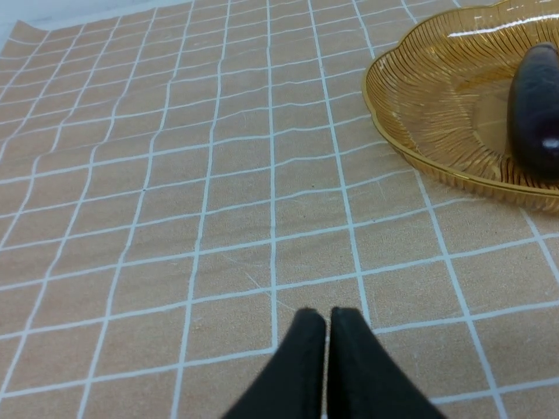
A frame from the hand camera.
Give the depth of the spot at pixel (423, 100) relative to the camera.
=> 15.0 inches
how far away is the spot at pixel (458, 164) from the camera in this shot
=> 12.9 inches
How far is it from the spot at pixel (458, 164) over to the spot at pixel (125, 83)?
=> 13.7 inches
How far into the scene is the spot at pixel (125, 83), counting from the camera?
=> 21.0 inches
Check whether the spot at pixel (351, 386) lies at a greater depth than the spot at pixel (509, 237).
=> no
Compared with the spot at pixel (341, 283), is the spot at pixel (499, 75) farther from the camera?
=> yes
